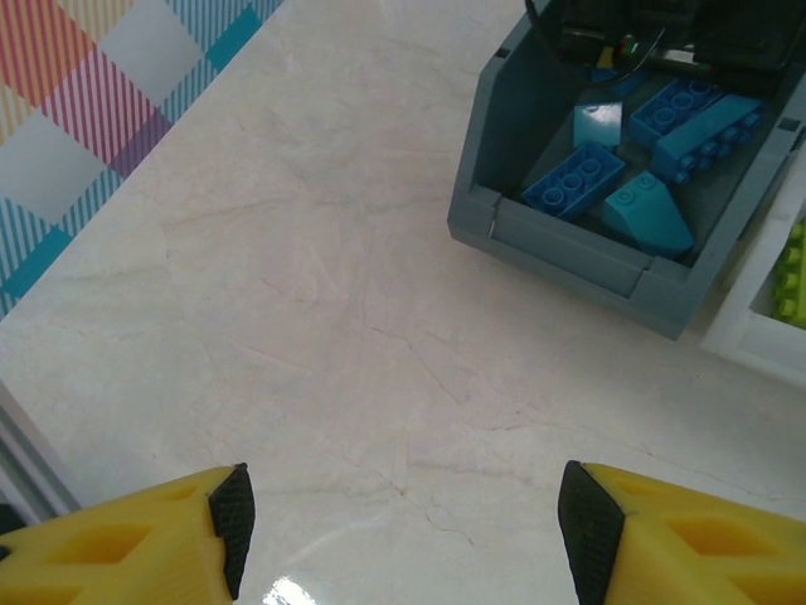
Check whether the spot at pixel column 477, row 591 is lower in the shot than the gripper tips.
yes
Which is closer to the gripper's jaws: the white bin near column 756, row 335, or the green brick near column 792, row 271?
white bin
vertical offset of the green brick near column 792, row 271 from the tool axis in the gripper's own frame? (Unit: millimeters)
down by 31
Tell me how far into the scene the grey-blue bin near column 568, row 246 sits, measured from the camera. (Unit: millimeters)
283
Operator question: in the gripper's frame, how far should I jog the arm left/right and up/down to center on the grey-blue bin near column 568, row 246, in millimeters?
right by 96; down by 23
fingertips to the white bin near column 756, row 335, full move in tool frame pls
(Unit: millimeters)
right by 182; down by 53; forward by 152
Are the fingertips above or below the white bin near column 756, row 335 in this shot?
below
